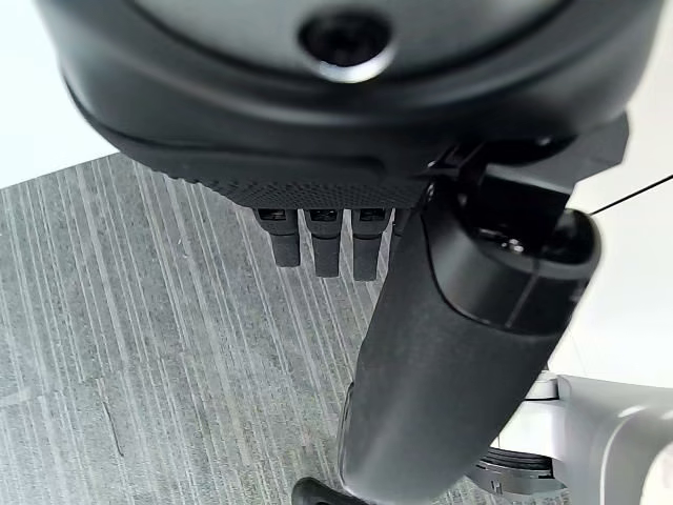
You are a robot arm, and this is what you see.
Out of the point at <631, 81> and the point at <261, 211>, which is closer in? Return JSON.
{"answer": "point at <631, 81>"}

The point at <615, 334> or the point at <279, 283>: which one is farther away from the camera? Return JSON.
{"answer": "point at <279, 283>"}

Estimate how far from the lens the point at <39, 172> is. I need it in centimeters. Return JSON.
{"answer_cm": 62}

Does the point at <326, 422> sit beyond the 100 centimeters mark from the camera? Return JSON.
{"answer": false}

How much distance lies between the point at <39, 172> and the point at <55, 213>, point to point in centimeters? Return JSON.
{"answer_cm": 11}

